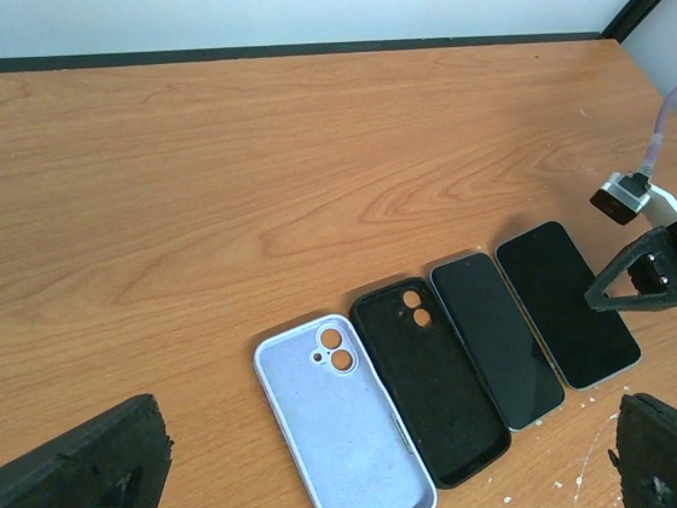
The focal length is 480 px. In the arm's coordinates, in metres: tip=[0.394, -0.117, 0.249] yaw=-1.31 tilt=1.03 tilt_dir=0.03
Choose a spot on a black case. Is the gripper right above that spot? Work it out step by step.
Black case: pixel (457, 431)
Spot straight below the gripper: (250, 505)
Offset right in the picture ≈ 0.142 m
Offset up in the picture ≈ 0.052 m
Picture right, in the arm's axes = (cos(yaw), sin(yaw)) = (cos(-1.31), sin(-1.31)) = (0.258, -0.966)
Picture up, in the arm's axes = (-sin(yaw), cos(yaw)) = (0.966, 0.258)
Move = offset right × picture right + offset up × picture up = 0.142 × (0.258, -0.966) + 0.052 × (0.966, 0.258) = (0.087, -0.124) m
New position = tip + move = (0.394, -0.117) + (0.087, -0.124) = (0.481, -0.241) m
Length of the move = √(0.087² + (-0.124)²) = 0.151 m
Lined up (within 0.02 m)? 0.151 ≥ 0.02, so no
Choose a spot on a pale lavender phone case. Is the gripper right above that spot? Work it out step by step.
Pale lavender phone case: pixel (364, 473)
Spot straight below the gripper: (250, 505)
Offset right in the picture ≈ 0.071 m
Offset up in the picture ≈ 0.020 m
Picture right, in the arm's axes = (cos(yaw), sin(yaw)) = (cos(-1.31), sin(-1.31)) = (0.258, -0.966)
Picture up, in the arm's axes = (-sin(yaw), cos(yaw)) = (0.966, 0.258)
Move = offset right × picture right + offset up × picture up = 0.071 × (0.258, -0.966) + 0.020 × (0.966, 0.258) = (0.038, -0.063) m
New position = tip + move = (0.394, -0.117) + (0.038, -0.063) = (0.432, -0.180) m
Length of the move = √(0.038² + (-0.063)²) = 0.074 m
Lined up (within 0.02 m)? 0.074 ≥ 0.02, so no
